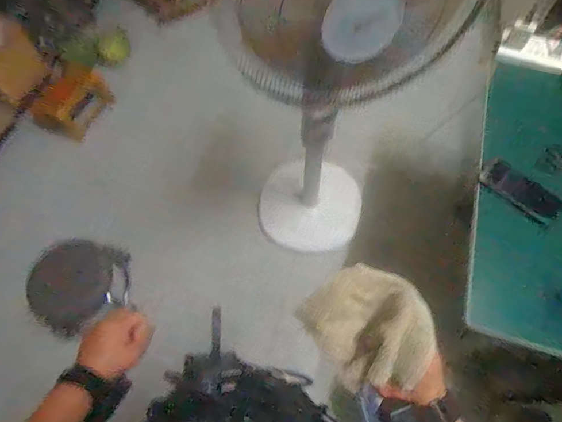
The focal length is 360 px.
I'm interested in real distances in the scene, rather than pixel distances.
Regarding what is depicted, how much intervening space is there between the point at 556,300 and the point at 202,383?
85.0 centimetres

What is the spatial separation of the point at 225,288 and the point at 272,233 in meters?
0.298

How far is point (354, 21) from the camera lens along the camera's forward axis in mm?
630

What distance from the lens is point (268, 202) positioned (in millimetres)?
1401

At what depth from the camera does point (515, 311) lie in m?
0.910

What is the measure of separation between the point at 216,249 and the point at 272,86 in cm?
69.2

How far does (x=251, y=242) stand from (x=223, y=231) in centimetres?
12.3

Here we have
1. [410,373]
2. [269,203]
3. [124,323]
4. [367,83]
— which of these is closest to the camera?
[410,373]

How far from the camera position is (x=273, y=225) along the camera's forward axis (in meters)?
1.448

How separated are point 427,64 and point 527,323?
66.8 centimetres

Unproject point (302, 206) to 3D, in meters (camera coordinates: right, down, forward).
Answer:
(0.086, -0.020, 1.458)

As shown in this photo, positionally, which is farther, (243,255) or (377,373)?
(243,255)

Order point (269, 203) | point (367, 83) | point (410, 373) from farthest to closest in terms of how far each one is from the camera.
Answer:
point (269, 203) > point (367, 83) > point (410, 373)

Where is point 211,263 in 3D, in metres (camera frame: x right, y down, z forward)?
(-0.278, 0.209, 1.437)

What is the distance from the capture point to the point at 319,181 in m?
1.396

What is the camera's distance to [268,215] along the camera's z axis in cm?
144.4

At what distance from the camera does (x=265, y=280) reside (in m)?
1.499

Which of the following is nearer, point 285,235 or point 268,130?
point 268,130

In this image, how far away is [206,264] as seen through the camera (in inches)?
56.67

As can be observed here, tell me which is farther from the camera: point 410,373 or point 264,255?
point 264,255

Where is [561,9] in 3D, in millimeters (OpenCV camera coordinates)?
(1101, -792, 1429)

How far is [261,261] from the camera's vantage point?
4.872 feet

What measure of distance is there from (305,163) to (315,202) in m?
0.191
